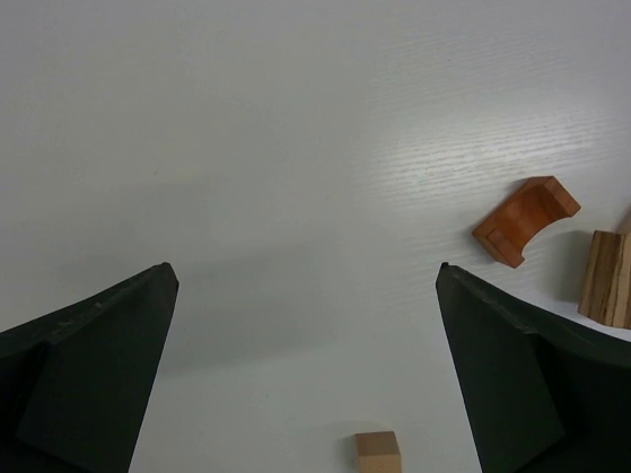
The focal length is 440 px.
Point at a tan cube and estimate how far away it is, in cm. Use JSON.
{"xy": [378, 458], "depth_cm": 29.7}
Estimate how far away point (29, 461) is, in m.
0.078
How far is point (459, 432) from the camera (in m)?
0.324
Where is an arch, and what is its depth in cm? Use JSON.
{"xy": [526, 219], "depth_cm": 29.9}
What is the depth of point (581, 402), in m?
0.068
